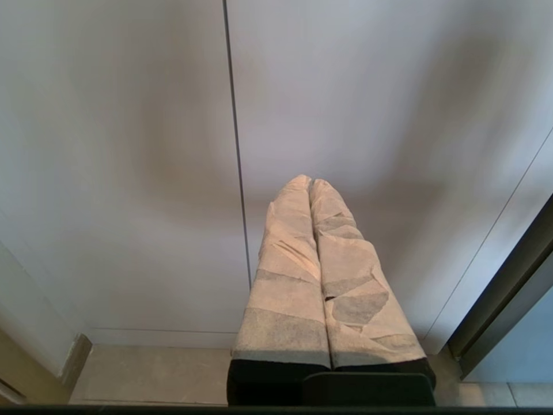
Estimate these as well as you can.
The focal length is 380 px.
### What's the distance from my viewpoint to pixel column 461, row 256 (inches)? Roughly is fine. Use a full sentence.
Looking through the camera, pixel column 461, row 256 is about 29 in away.

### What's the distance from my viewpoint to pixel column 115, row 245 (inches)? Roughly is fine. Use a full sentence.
Looking through the camera, pixel column 115, row 245 is about 28 in away.

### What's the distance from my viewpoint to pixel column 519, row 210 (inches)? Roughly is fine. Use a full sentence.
Looking through the camera, pixel column 519, row 210 is about 26 in away.

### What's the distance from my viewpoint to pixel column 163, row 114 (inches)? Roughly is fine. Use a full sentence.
Looking through the camera, pixel column 163, row 114 is about 20 in away.

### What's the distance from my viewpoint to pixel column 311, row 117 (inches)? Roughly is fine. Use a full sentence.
Looking through the camera, pixel column 311, row 117 is about 20 in away.

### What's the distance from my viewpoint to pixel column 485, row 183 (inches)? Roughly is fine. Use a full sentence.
Looking through the camera, pixel column 485, row 183 is about 24 in away.

